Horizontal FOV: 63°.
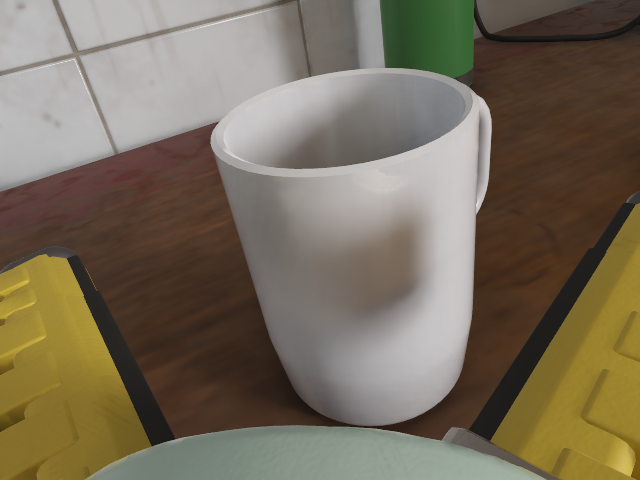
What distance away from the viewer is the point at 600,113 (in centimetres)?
37.0

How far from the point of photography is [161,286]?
278 mm

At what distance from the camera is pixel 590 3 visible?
61.8 centimetres

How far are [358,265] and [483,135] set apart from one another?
0.102 metres

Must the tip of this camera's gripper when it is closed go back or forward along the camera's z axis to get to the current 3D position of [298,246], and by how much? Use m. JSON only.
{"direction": "forward", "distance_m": 0.020}

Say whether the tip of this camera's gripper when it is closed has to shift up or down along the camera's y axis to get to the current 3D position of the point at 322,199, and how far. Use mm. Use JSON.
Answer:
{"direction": "up", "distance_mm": 18}

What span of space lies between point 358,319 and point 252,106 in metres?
0.080

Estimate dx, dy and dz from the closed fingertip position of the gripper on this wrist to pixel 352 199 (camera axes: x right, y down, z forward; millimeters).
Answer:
(3, -18, 8)

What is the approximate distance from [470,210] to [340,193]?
0.046 metres

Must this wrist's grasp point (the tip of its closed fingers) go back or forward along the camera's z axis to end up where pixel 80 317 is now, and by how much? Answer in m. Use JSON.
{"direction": "back", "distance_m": 0.025}

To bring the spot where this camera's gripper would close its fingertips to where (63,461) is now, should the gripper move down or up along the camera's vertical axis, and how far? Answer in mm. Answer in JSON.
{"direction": "down", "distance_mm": 21}

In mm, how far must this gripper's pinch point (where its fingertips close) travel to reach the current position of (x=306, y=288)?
31

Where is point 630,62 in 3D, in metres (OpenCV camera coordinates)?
(0.264, -0.151, 0.442)

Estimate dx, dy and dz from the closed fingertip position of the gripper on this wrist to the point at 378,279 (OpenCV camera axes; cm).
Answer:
(1.1, 0.3, 2.3)

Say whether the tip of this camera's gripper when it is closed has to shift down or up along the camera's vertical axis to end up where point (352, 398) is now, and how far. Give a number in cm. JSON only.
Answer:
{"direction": "down", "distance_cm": 4.4}

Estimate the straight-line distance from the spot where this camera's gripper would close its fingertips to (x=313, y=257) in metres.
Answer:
0.022

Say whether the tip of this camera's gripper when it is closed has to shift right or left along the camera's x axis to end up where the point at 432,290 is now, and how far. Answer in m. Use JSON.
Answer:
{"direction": "right", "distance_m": 0.028}

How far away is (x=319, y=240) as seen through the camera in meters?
0.135

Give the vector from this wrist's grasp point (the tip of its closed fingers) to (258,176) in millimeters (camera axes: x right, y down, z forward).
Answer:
(-20, -24, 12)

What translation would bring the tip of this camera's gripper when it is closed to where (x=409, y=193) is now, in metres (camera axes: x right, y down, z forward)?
(0.017, -0.019, 0.011)
